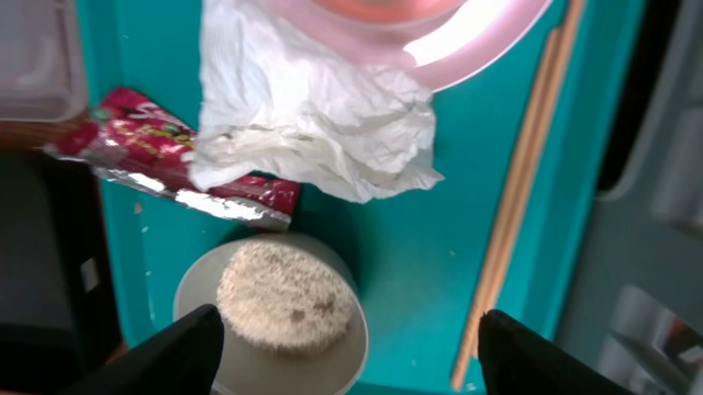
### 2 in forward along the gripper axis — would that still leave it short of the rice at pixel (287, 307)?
Yes.

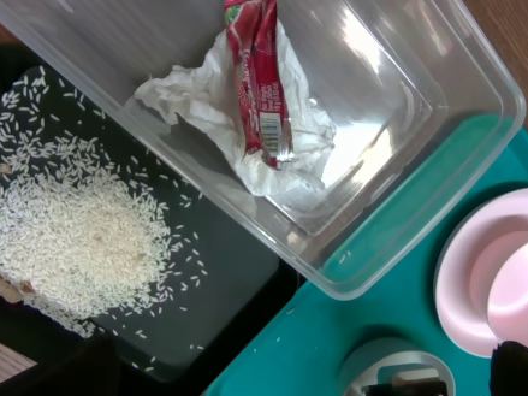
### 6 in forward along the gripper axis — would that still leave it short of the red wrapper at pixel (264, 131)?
Yes.

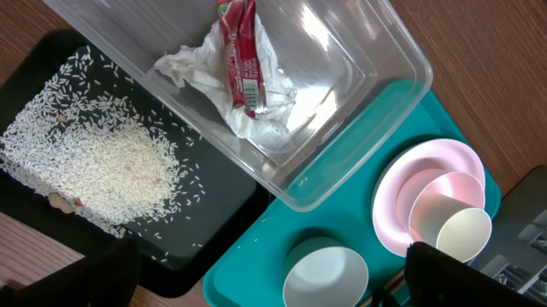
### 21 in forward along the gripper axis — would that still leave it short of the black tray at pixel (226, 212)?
No.

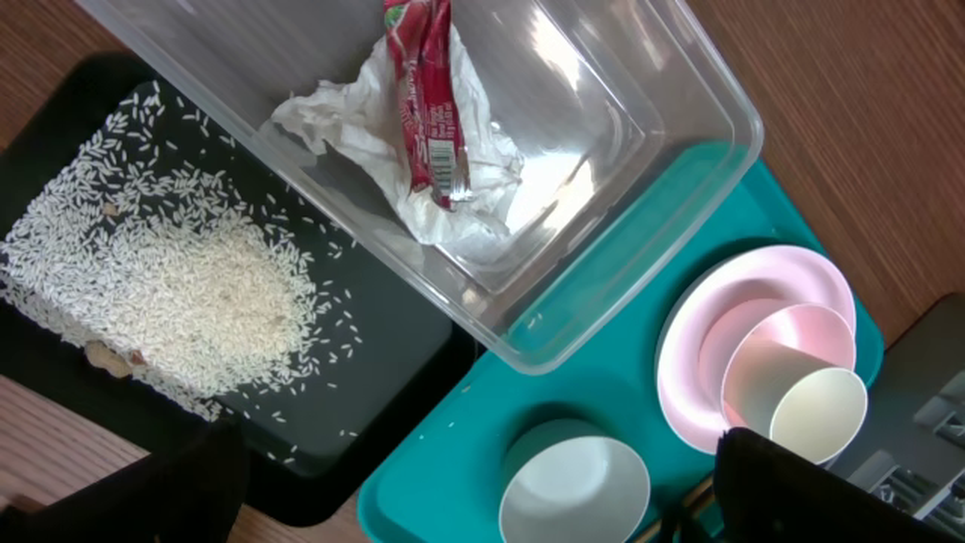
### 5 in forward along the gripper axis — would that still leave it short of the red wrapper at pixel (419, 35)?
Yes.

